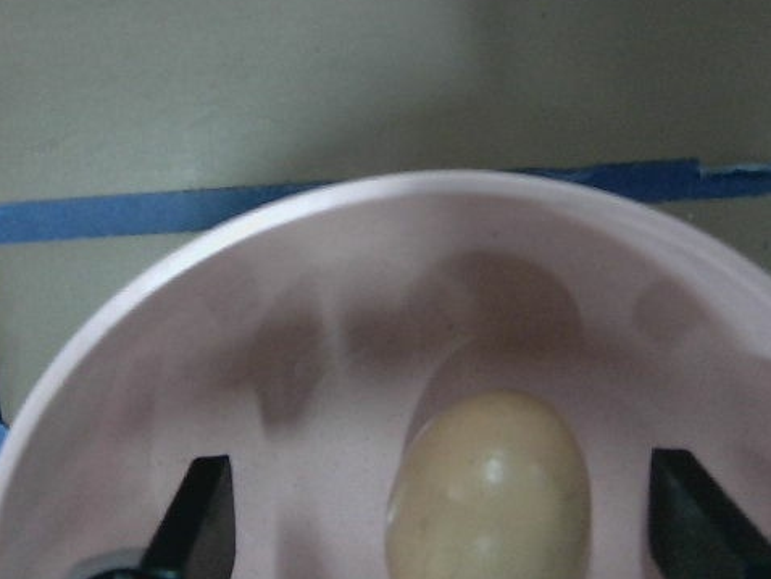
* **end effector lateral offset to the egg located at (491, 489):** right 1.0 centimeters
